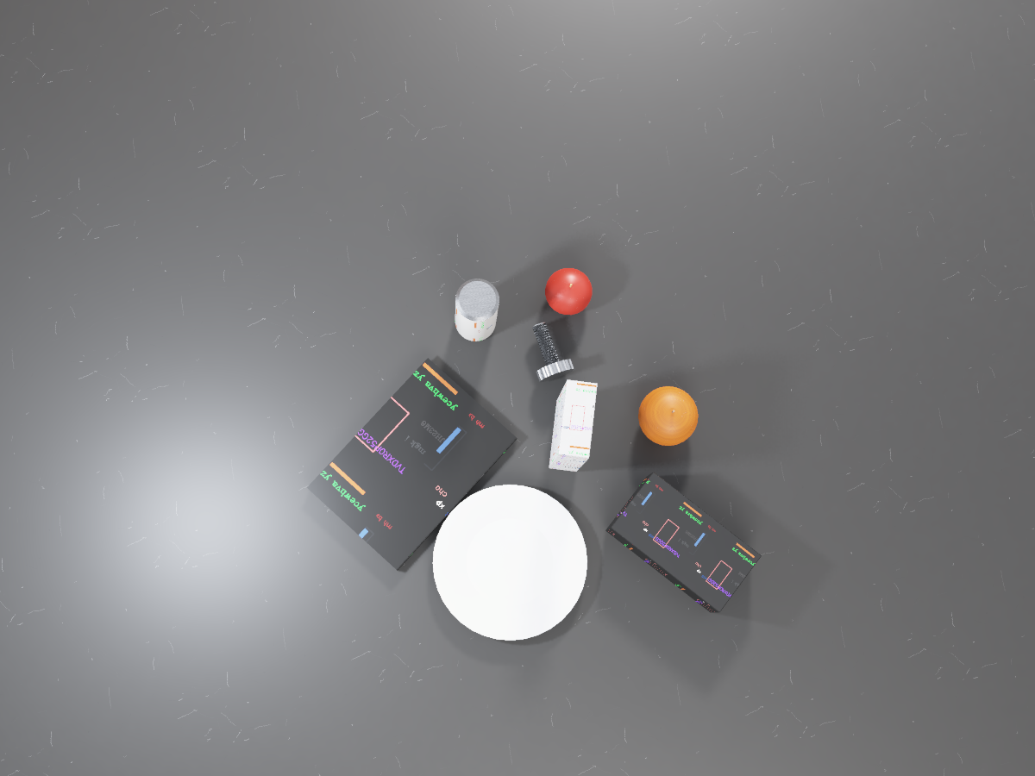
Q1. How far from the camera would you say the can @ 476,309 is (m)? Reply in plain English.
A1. Depth: 1.65 m.

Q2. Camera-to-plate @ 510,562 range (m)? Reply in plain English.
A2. Roughly 1.74 m from the viewpoint.

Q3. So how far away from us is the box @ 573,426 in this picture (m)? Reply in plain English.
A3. I'd say 1.61 m.

